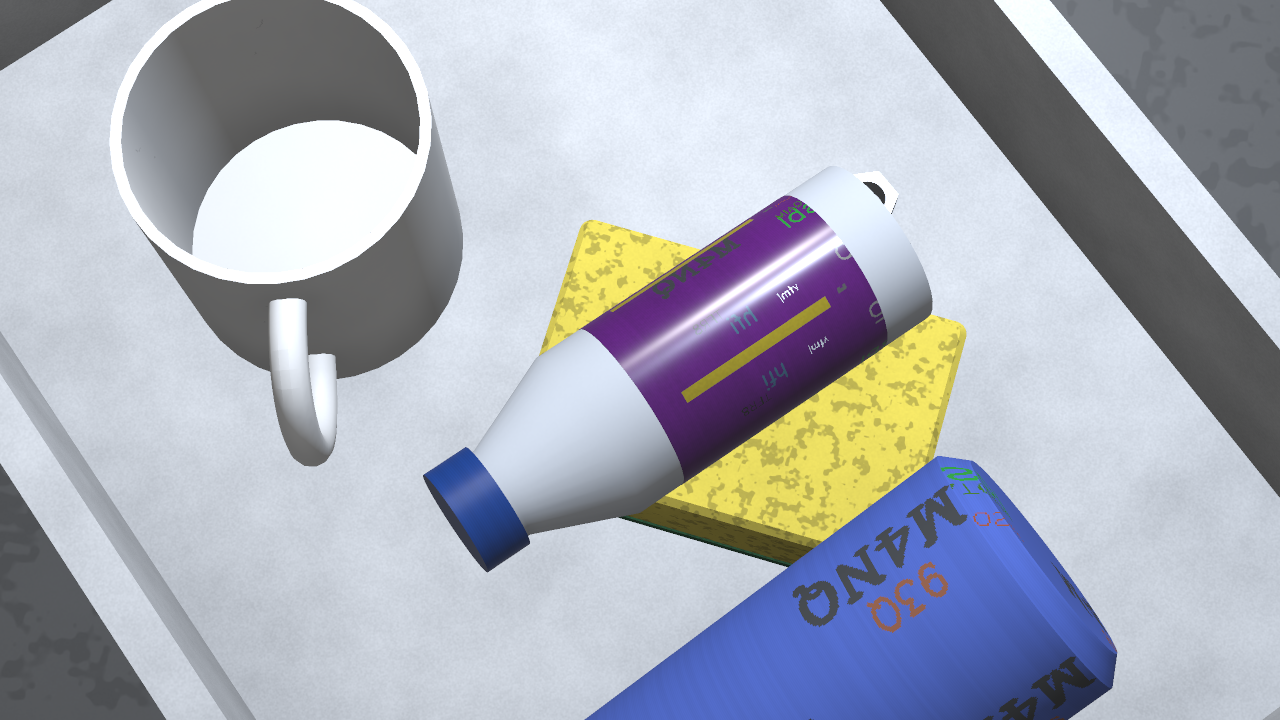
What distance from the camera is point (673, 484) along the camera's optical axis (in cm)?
57.6

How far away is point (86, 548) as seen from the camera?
572 millimetres

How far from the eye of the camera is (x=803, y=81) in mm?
682

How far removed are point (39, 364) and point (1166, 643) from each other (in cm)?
33.7

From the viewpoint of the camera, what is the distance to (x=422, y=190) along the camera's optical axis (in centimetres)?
58.0

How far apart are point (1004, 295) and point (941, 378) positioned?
0.196 feet

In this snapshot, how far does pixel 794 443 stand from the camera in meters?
0.610

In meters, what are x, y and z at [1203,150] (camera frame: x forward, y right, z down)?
(0.678, 0.170, -0.063)

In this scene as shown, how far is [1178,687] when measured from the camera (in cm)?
63.2

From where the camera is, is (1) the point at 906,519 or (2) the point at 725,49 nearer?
(1) the point at 906,519

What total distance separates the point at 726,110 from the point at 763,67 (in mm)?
18

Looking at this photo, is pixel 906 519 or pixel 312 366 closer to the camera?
pixel 906 519

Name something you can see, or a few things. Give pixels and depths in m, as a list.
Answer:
- mug (292, 187): 0.670 m

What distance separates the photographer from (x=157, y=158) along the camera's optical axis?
61.6cm

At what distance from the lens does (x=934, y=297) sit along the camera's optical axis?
26.10 inches

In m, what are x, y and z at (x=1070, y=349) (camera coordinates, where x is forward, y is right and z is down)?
(0.658, 0.126, -0.003)

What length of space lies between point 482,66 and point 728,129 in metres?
0.078

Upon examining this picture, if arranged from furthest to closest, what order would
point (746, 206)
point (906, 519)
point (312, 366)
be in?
1. point (746, 206)
2. point (312, 366)
3. point (906, 519)
